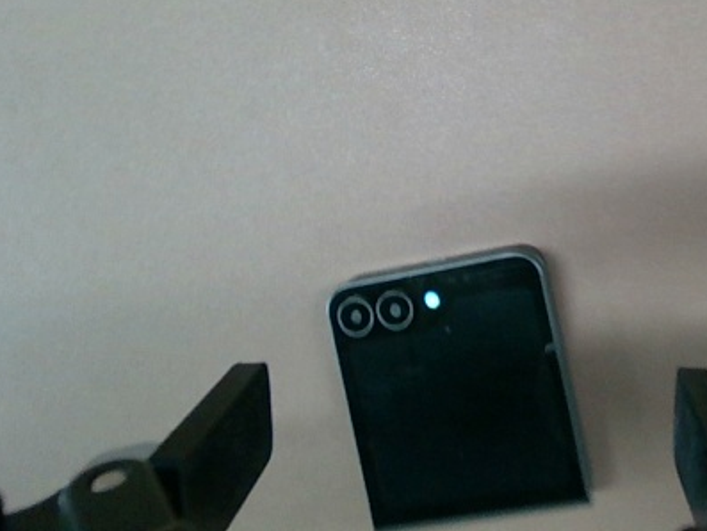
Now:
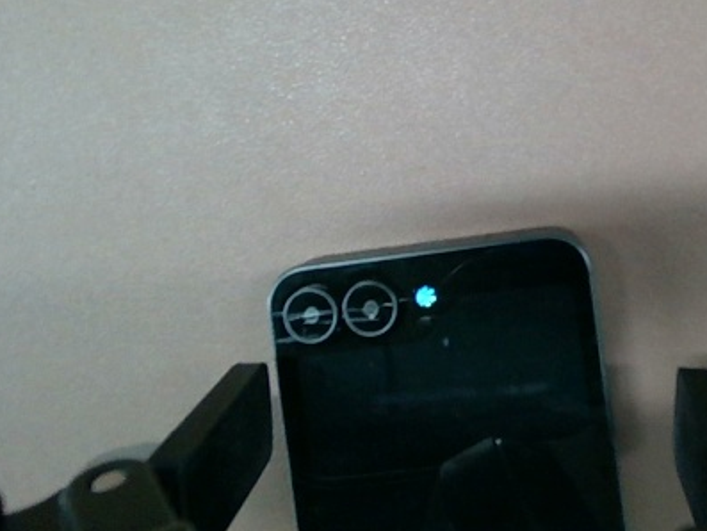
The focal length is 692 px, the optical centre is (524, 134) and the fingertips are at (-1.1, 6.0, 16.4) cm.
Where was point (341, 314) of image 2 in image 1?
[376, 315]
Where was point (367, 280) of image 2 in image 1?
[391, 290]
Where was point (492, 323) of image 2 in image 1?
[478, 316]
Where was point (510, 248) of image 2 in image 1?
[485, 264]
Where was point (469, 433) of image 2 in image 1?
[470, 392]
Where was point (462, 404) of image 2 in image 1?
[463, 371]
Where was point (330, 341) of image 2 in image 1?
[370, 335]
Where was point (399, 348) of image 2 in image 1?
[417, 336]
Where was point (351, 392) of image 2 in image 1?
[388, 370]
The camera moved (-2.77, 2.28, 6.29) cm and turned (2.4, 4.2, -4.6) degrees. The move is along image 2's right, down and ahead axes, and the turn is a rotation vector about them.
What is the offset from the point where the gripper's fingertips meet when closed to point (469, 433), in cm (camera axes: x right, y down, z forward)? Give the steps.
In image 1: (470, 392)
Lens distortion: small
With the camera's turn undone = (470, 392) rotated by (-2.4, -4.2, 4.6) degrees = (395, 421)
Disparity in x = 395 - 469 = -74 px
Pixels from centre = 395 - 524 = -129 px
Depth = (focal length × move right - pixels from centre × move ahead) / disparity = (692 × (-2.77) - (-129) × 6.29) / (-74) = (-1916.84 - (-811.41)) / (-74) = -1105.43 / (-74) = 14.9 cm
Right of the camera = (x - centre x) × depth / focal length = (469 - 524) × 14.9 / 692 = -1.2 cm
Down from the camera = (y - centre y) × depth / focal length = (433 - 134) × 14.9 / 692 = 6.4 cm
Offset = (right, down, depth) - fingertips = (-1.2, 6.4, 14.9) - (-1.1, 6.0, 16.4) = (-0.1, 0.4, -1.5) cm
Between the fingers? yes
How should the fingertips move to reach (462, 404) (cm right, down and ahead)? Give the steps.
In image 1: (463, 371)
Lens distortion: small
With the camera's turn undone = (463, 371) rotated by (-2.4, -4.2, 4.6) degrees = (390, 399)
Disparity in x = 390 - 462 = -72 px
Pixels from centre = 390 - 524 = -134 px
Depth = (focal length × move right - pixels from centre × move ahead) / disparity = (692 × (-2.77) - (-134) × 6.29) / (-72) = (-1916.84 - (-842.86)) / (-72) = -1073.98 / (-72) = 14.9 cm
Right of the camera = (x - centre x) × depth / focal length = (462 - 524) × 14.9 / 692 = -1.3 cm
Down from the camera = (y - centre y) × depth / focal length = (404 - 134) × 14.9 / 692 = 5.8 cm
Offset = (right, down, depth) - fingertips = (-1.3, 5.8, 14.9) - (-1.1, 6.0, 16.4) = (-0.2, -0.2, -1.5) cm
Between the fingers? yes
